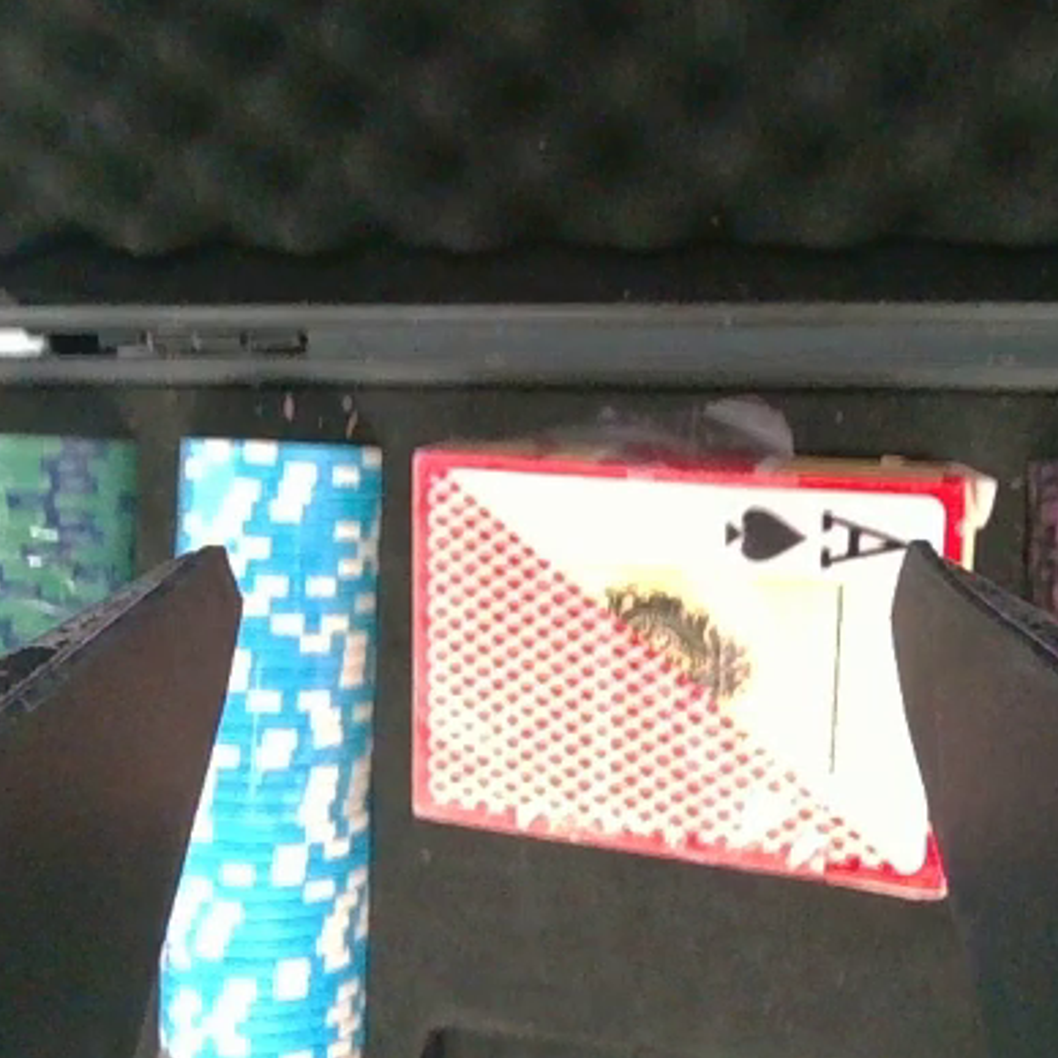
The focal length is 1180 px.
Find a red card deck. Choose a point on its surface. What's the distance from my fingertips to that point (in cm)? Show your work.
Where the fingertips would meet: pixel (558, 584), depth ≈ 14.9 cm
Red card deck: pixel (661, 715), depth ≈ 19.8 cm
Forward = object depth - fingertip depth = 19.8 - 14.9 = 4.9 cm
Right of the fingertips ≈ 1.7 cm
Down from the fingertips ≈ 2.8 cm
Total distance = sqrt(forward^2 + right^2 + down^2) = sqrt(4.9^2 + 1.7^2 + 2.8^2) = 5.9 cm
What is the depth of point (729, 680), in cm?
19.6
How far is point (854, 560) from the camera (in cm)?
18.9
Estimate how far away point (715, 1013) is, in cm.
20.4
